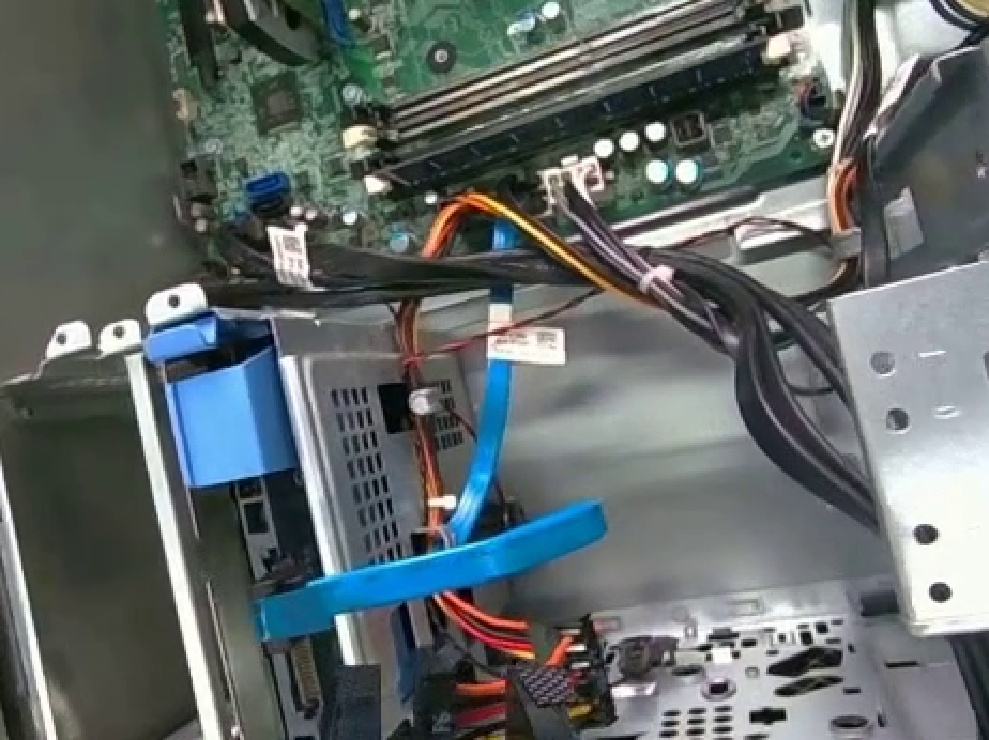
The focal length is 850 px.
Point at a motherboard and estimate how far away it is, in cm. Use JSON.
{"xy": [409, 31], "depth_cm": 33.0}
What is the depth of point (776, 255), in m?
0.296
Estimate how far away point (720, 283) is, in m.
0.236
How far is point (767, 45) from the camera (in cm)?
26.2
